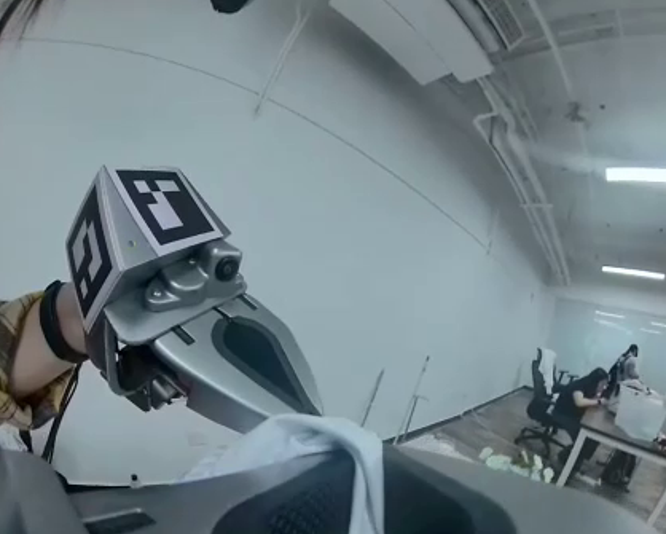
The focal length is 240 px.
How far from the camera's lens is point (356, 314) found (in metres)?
1.473

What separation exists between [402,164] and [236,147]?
3.590ft

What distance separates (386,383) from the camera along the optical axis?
1613 mm

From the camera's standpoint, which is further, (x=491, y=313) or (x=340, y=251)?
(x=491, y=313)

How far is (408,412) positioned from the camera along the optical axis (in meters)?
1.755

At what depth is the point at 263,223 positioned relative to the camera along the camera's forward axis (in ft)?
3.922

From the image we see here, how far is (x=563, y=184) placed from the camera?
255.1cm

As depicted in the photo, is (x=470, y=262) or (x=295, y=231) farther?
(x=470, y=262)

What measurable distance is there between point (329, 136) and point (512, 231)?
275.5cm

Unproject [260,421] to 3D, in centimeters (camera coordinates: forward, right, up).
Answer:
(10.4, -3.9, -7.5)

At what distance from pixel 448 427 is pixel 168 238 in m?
2.850

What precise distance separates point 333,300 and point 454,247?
1311 millimetres

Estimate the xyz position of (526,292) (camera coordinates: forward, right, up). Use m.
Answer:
(3.171, 3.157, -0.286)

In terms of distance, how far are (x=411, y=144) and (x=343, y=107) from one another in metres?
0.607

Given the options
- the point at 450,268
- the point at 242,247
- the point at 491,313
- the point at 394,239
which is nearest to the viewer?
the point at 242,247

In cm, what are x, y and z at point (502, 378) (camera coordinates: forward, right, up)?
(293.4, 269.5, -169.9)

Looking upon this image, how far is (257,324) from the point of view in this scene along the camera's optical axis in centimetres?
16.1

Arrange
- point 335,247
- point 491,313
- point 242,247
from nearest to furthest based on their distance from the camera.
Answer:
1. point 242,247
2. point 335,247
3. point 491,313

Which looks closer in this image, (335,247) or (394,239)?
(335,247)

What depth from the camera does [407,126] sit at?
1682mm

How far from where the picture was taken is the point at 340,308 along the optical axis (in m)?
1.414

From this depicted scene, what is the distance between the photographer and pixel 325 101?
1346 millimetres

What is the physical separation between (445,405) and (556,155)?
11.065 feet
